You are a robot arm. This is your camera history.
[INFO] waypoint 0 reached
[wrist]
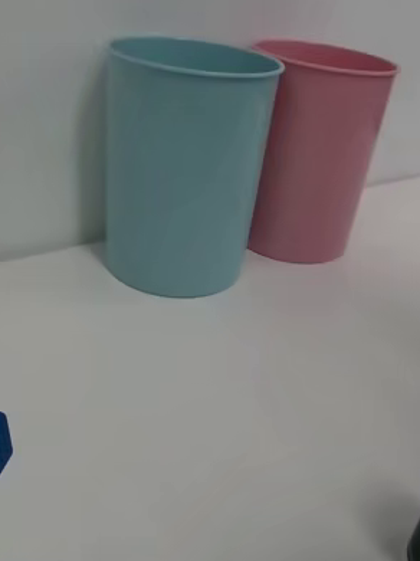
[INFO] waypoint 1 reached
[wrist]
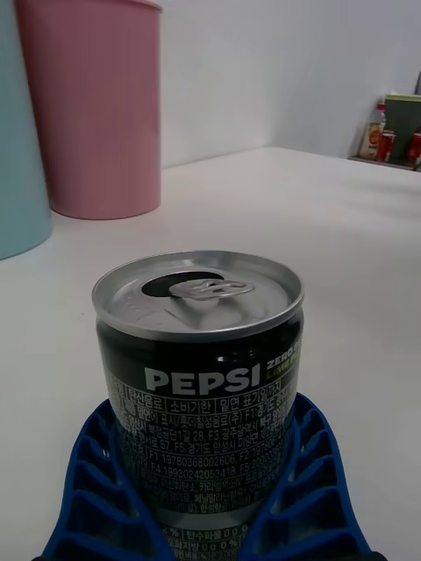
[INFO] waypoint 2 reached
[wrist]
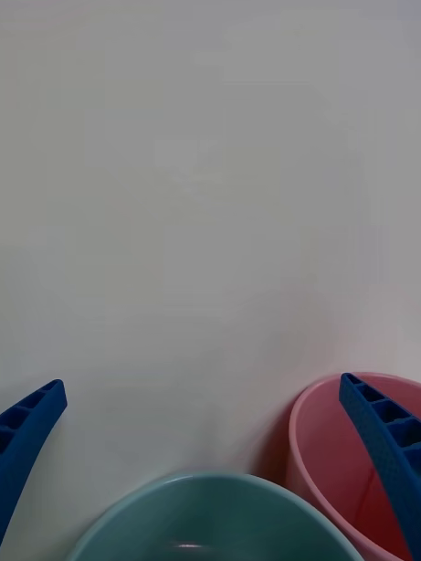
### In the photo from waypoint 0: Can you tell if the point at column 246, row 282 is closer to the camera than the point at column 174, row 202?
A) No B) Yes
A

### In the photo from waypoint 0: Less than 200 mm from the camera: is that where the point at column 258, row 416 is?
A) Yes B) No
B

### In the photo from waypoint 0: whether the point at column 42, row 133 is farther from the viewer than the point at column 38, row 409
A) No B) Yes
B

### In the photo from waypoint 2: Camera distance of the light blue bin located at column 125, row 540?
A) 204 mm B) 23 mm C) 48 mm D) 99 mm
A

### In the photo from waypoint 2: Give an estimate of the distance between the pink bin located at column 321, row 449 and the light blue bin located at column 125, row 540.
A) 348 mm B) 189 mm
B

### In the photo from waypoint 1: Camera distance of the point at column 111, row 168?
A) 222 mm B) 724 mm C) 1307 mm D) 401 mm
D

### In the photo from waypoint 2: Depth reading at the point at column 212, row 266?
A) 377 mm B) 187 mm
B

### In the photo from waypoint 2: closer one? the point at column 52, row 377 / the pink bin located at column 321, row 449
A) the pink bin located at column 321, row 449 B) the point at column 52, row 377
B

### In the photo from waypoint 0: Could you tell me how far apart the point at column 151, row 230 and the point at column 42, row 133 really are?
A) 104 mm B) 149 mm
B

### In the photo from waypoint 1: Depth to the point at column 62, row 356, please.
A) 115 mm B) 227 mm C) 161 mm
B

